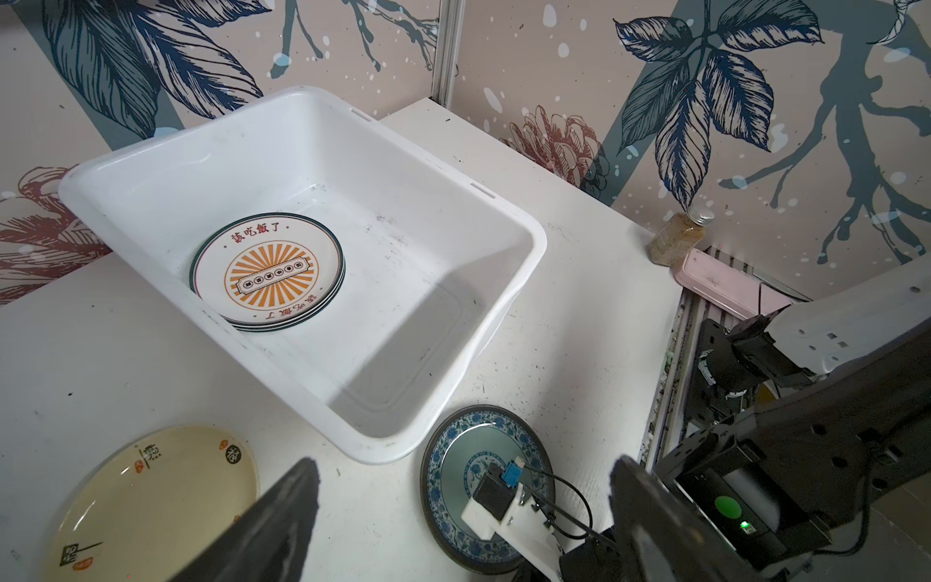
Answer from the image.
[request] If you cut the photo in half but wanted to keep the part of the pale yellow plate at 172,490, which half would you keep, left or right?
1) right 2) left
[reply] 2) left
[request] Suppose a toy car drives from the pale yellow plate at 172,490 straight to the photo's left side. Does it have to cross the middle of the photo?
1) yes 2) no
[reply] 2) no
